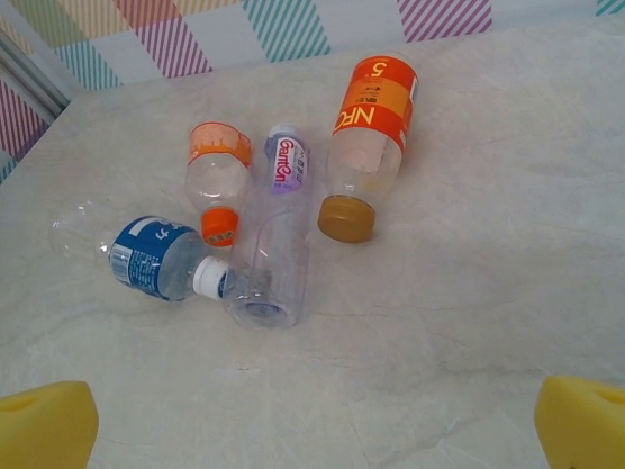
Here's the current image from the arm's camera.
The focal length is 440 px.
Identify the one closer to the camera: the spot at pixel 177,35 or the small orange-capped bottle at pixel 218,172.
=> small orange-capped bottle at pixel 218,172
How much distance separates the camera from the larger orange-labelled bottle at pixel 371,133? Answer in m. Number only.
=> 0.331
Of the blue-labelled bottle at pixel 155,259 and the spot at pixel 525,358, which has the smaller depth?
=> spot at pixel 525,358
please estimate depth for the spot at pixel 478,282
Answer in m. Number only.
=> 0.286
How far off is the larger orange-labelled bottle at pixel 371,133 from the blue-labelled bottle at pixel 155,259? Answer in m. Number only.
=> 0.186
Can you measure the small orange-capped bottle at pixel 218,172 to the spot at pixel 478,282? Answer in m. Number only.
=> 0.220
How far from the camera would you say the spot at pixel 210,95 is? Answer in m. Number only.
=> 0.555
